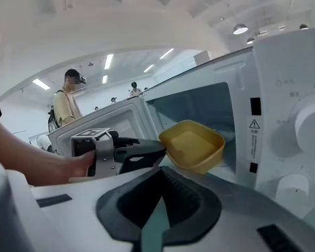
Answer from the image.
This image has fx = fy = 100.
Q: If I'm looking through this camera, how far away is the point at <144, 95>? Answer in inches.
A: 12.9 in
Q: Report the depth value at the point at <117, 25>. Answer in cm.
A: 156.1 cm
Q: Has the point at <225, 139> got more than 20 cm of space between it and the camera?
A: yes
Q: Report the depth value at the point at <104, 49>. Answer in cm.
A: 156.1 cm
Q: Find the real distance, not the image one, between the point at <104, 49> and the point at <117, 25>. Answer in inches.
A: 28.6 in
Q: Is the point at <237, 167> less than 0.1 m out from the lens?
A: no
